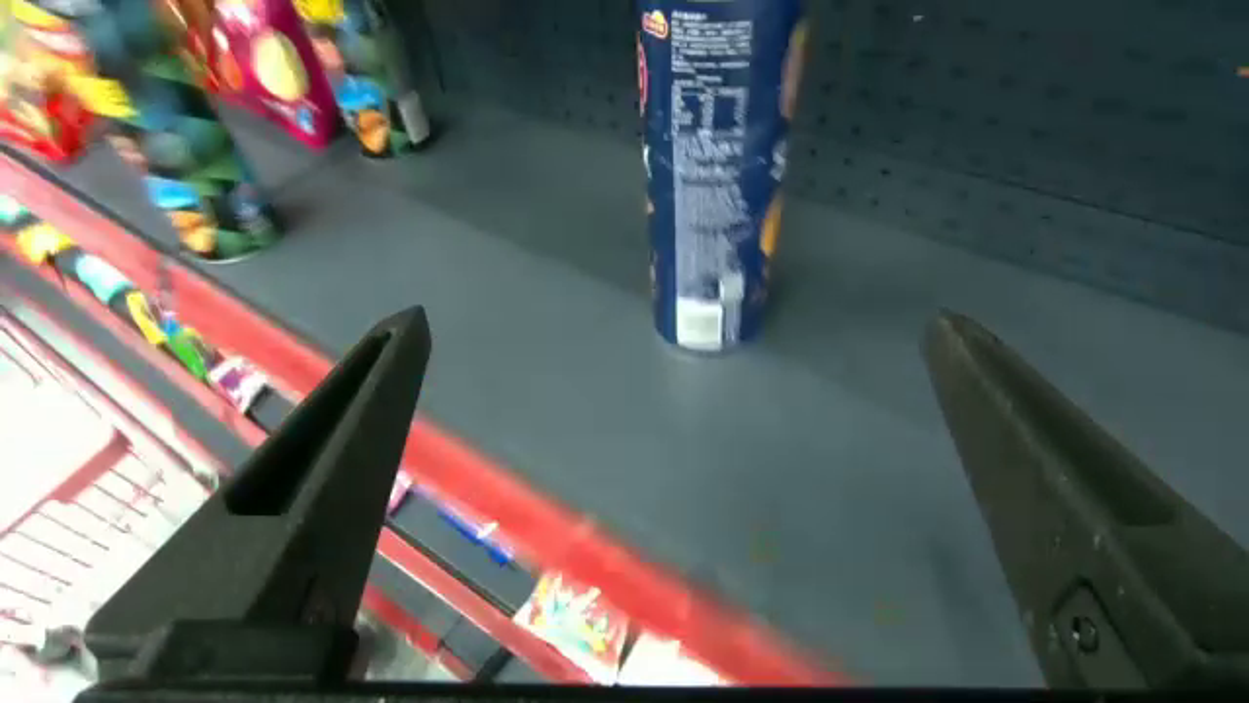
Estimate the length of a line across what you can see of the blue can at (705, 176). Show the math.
Real size ≈ 5.9 cm
Endpoints: (646, 176), (785, 176)
Size in pixels = 785 - 646 = 139 px
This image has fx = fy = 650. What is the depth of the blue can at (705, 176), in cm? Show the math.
Depth = focal length * real size / size in pixels = 650 * 5.9 / 139 = 27.6 cm
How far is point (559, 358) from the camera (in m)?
0.379
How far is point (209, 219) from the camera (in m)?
0.425
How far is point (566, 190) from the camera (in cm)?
49.7
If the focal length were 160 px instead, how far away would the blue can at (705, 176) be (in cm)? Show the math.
Depth = focal length * real size / size in pixels = 160 * 5.9 / 139 = 6.8 cm
